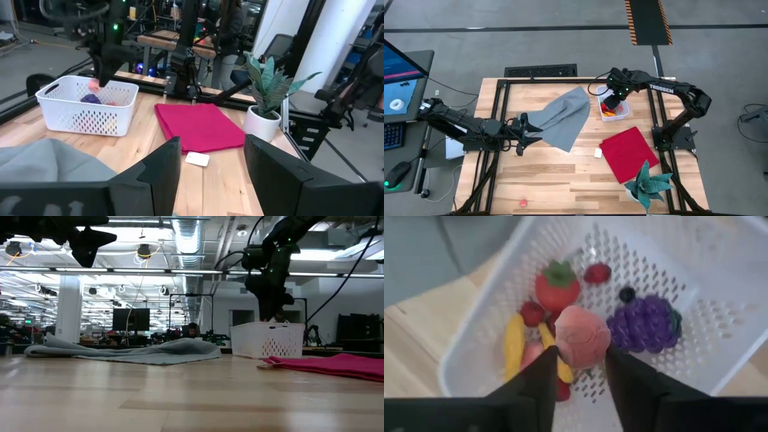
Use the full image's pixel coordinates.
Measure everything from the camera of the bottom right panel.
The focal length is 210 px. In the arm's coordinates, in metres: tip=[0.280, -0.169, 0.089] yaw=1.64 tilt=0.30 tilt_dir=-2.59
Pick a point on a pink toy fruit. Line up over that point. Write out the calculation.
Pink toy fruit: at (582, 335)
Going straight down, the gripper lands at: (581, 352)
Gap right in the image ≈ 0.000 m
Gap up in the image ≈ 0.011 m
Image right, in the arm's axes = (cos(yaw), sin(yaw)) = (cos(1.64), sin(1.64)) = (-0.069, 0.998)
Image up, in the arm's axes = (-sin(yaw), cos(yaw)) = (-0.998, -0.069)
Move = gap right × image right + gap up × image up = 0.000 × (-0.069, 0.998) + 0.011 × (-0.998, -0.069) = (-0.011, -0.001) m
Target = tip + move = (0.280, -0.169) + (-0.011, -0.001) = (0.269, -0.170) m
Length of the move = √((-0.011)² + (-0.001)²) = 0.011 m
Lined up before moving (within 0.02 m)? 0.011 < 0.02, so yes
